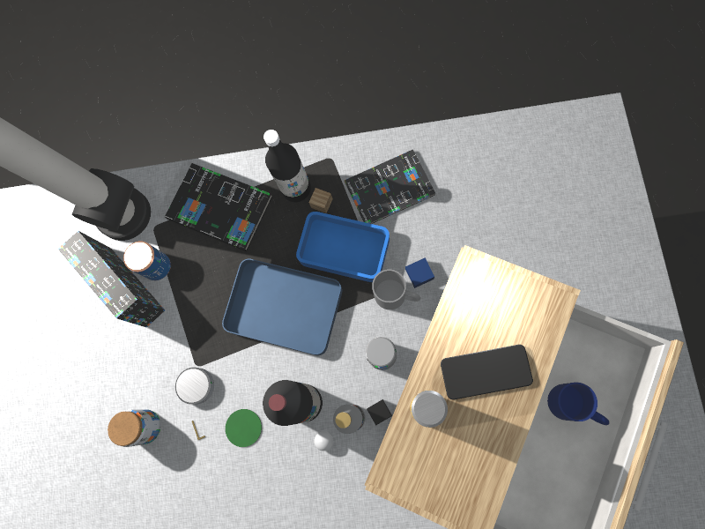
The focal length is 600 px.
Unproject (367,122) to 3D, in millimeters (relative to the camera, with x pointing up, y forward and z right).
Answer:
(608, 2557, 66)

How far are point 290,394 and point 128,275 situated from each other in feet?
1.841

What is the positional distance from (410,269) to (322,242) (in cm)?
23.1

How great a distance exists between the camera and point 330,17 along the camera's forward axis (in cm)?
269.1

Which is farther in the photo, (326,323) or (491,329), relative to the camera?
(326,323)

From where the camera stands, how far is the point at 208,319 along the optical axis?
1455 mm

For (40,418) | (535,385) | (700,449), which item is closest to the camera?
(535,385)

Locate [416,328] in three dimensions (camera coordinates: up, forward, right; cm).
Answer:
(-15.1, 140.9, 15.1)

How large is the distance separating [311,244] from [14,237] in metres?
0.781

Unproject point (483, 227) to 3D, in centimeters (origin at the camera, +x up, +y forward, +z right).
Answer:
(8.9, 145.2, 31.9)

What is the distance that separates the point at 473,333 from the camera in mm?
1022

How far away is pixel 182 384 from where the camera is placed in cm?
138.9

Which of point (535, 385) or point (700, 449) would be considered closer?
point (535, 385)

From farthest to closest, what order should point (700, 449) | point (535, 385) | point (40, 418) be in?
point (40, 418) → point (700, 449) → point (535, 385)

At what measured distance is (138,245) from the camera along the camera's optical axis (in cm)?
139.6

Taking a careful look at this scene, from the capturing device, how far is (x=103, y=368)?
4.752 feet

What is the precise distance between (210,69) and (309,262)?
5.329 feet

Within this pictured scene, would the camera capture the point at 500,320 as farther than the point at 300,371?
No

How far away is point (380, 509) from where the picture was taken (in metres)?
1.324

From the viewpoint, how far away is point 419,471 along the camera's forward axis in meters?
0.978

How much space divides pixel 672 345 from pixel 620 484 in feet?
0.819

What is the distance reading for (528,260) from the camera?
142.5 centimetres

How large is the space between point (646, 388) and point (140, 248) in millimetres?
1098
